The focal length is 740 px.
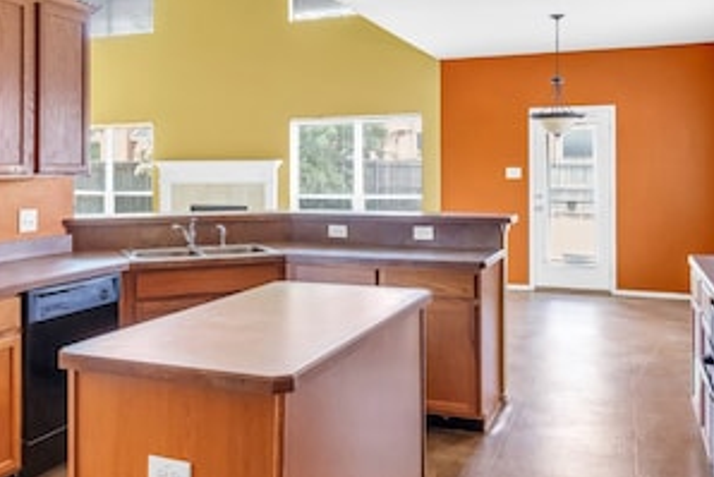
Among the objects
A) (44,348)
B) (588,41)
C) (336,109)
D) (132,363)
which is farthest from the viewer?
(336,109)

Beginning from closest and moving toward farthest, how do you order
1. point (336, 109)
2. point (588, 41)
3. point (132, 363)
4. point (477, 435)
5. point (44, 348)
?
1. point (132, 363)
2. point (44, 348)
3. point (477, 435)
4. point (588, 41)
5. point (336, 109)

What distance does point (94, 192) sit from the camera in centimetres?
955

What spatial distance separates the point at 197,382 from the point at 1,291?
159cm

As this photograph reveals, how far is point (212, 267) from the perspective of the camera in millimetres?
3928

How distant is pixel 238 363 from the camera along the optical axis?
1.80 metres

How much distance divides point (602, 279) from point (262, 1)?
4.88m

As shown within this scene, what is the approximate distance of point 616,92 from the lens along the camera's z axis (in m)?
7.30

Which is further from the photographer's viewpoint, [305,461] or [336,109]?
[336,109]

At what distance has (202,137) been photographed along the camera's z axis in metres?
8.92

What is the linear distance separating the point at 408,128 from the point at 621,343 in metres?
3.46

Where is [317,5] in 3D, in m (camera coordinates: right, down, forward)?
(-0.46, -2.68, 8.25)

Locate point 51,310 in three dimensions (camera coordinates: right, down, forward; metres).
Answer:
(-1.33, 0.30, 3.23)

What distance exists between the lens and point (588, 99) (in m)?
7.41

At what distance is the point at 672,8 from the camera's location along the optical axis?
5.43 metres

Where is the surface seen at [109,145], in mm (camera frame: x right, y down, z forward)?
(-3194, -1221, 9367)

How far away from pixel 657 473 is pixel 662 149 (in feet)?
14.9

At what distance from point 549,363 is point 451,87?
12.0 feet

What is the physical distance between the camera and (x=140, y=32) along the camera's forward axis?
9139mm

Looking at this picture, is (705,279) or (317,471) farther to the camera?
(705,279)

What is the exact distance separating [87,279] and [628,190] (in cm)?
562

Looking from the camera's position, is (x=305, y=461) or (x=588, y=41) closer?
(x=305, y=461)

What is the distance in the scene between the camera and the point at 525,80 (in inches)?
298
